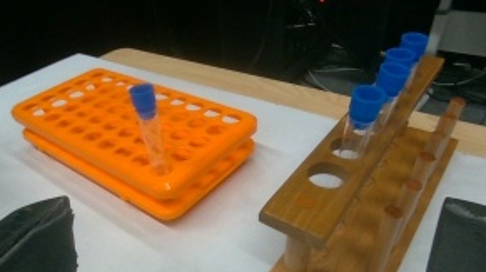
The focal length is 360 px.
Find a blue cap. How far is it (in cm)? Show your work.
Position in the image: (394, 72)
Opposite edges: (380, 71), (403, 85)
Span in pixels = √((403 − 380)² + (85 − 71)²) = 27 px
Actual span ≈ 1.5 cm
Depth = focal length × actual span ÷ span in pixels = 360 × 1.5 ÷ 27 = 20.0 cm
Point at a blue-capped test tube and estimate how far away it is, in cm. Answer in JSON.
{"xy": [144, 99], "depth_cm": 23.2}
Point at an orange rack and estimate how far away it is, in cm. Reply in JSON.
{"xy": [77, 119], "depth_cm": 35.3}
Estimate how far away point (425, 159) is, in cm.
22.2
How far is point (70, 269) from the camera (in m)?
0.09
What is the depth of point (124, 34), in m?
1.55
